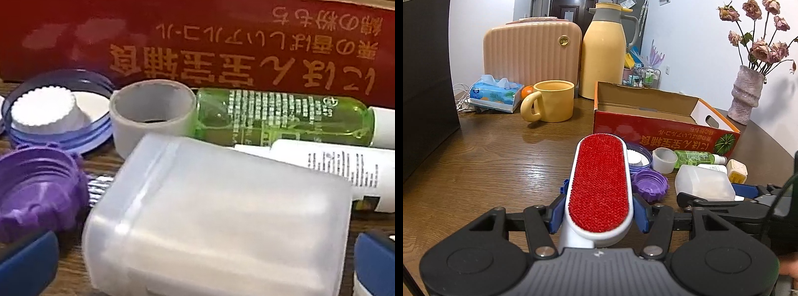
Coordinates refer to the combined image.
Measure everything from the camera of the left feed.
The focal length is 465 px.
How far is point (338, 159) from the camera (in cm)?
19.2
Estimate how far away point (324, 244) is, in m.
0.140
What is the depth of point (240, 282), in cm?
13.3
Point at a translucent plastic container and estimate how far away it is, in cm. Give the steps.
Pixel: (221, 234)
Edge pixels: (93, 206), (342, 268)
Span in the image = √((342 - 93)² + (268 - 206)²) = 257 px
Physical span ≈ 8.2 cm
Distance from the camera = focal length × physical span / span in the image = 465 × 8.2 / 257 = 14.8 cm
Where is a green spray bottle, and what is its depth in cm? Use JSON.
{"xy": [287, 120], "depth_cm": 21.4}
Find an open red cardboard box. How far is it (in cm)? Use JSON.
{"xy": [251, 48], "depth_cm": 24.8}
